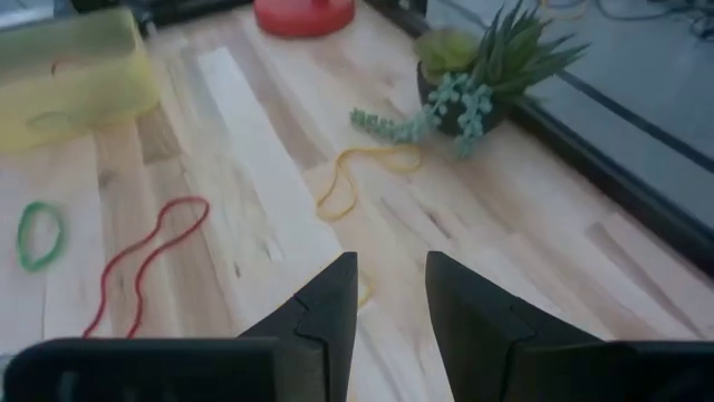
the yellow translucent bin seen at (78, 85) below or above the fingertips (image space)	above
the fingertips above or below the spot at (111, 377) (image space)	above
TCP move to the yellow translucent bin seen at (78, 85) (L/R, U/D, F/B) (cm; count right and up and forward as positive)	[-28.8, 4.0, 27.6]
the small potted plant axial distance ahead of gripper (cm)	22.4
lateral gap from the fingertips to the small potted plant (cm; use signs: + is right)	8.7
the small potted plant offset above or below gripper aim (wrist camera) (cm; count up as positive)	5.0
